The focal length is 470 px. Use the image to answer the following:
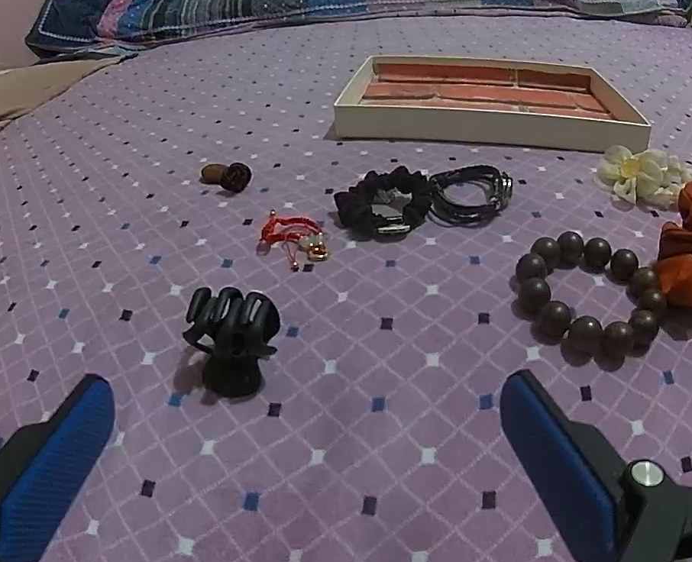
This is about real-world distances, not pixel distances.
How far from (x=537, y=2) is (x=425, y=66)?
0.824m

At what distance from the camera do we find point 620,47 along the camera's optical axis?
81.0 cm

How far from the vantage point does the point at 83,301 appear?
0.285 metres

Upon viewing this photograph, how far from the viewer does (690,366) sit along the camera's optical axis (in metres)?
0.212

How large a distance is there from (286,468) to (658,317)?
217 millimetres

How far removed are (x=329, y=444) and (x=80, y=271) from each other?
228mm

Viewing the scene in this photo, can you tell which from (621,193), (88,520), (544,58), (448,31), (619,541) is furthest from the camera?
(448,31)

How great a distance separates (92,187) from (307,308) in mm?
303

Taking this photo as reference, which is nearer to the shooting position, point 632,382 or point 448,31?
point 632,382

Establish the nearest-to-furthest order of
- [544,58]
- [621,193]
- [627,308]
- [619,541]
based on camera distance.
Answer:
[619,541] → [627,308] → [621,193] → [544,58]

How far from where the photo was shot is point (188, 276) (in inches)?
11.77

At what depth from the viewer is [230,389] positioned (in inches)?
9.40

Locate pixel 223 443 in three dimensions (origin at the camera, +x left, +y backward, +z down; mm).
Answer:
(58, -216, 80)

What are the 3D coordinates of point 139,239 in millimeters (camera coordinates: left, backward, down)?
(159, -338, -30)

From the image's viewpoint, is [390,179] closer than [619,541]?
No

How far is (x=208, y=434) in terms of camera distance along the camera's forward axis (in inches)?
8.64

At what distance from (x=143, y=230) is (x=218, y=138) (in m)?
0.204

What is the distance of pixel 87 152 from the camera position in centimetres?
52.0

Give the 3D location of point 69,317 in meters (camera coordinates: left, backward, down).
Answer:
(0.183, -0.275, 0.028)

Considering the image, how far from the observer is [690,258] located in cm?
22.9

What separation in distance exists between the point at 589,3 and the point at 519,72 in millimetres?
886

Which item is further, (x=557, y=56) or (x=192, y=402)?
(x=557, y=56)

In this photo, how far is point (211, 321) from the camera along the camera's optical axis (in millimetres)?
219
